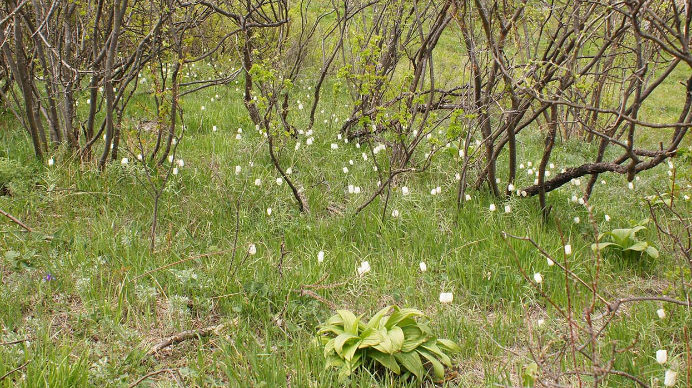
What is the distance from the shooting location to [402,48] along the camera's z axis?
222 inches

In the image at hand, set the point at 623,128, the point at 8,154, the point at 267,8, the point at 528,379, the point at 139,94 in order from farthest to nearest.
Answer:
the point at 267,8 → the point at 623,128 → the point at 139,94 → the point at 8,154 → the point at 528,379

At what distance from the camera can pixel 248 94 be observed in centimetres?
550

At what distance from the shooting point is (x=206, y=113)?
21.8 feet

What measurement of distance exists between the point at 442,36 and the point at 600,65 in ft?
29.3

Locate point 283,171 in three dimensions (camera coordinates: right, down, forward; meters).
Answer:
(-0.53, -0.19, 4.68)

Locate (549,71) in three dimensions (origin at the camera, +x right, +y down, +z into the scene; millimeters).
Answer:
(1421, -856, 3852)

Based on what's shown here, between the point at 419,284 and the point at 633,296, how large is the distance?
1393 mm

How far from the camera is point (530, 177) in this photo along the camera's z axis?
547 cm

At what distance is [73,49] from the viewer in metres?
5.62

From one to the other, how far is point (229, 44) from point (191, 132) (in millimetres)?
2832

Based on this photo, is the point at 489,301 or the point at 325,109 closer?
the point at 489,301

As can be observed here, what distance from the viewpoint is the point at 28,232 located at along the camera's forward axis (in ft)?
11.9

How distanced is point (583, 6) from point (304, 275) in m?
2.99

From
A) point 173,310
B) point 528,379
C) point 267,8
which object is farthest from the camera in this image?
point 267,8

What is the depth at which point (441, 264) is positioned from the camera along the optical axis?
3695mm

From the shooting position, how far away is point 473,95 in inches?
188

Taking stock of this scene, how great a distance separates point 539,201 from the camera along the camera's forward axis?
464 centimetres

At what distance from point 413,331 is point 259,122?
3.33 m

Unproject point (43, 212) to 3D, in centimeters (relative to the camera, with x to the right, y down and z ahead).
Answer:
(-219, 13, 402)

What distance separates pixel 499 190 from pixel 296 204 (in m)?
1.83

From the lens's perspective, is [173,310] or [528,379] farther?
[173,310]

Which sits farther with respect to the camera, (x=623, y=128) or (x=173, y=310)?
(x=623, y=128)
